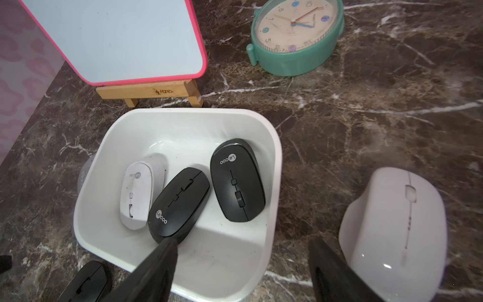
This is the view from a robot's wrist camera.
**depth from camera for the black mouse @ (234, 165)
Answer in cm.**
20.0 cm

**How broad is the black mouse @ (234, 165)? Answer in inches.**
2.2 in

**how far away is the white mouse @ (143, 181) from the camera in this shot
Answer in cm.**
23.6 cm

